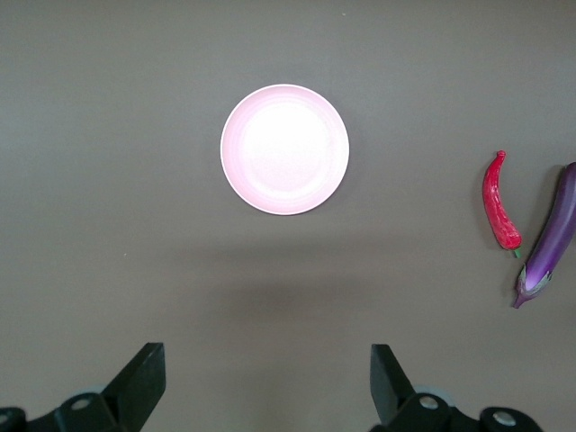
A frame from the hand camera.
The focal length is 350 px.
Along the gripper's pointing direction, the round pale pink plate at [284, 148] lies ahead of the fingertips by 15.7 in.
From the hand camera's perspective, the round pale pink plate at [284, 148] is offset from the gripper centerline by 5.5 in up.
